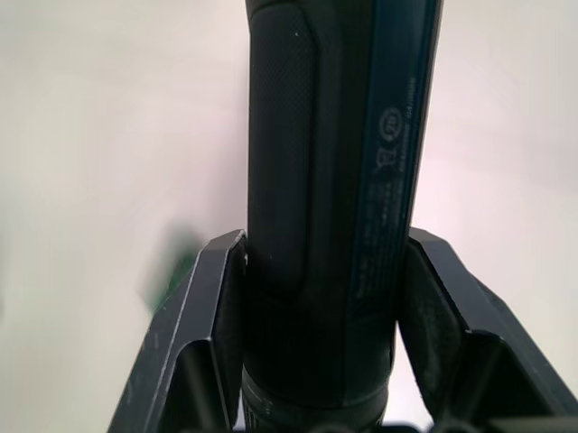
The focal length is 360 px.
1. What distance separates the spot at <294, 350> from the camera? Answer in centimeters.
7.5 centimetres
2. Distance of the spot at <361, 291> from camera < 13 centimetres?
Yep
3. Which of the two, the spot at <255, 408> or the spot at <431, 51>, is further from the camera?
The spot at <255, 408>
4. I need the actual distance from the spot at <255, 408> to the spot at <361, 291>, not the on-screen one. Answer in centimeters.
4.1 centimetres
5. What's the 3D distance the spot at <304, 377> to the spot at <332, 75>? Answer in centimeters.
6.2 centimetres
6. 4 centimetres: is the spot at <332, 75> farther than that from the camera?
Yep
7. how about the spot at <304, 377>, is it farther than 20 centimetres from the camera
Nope
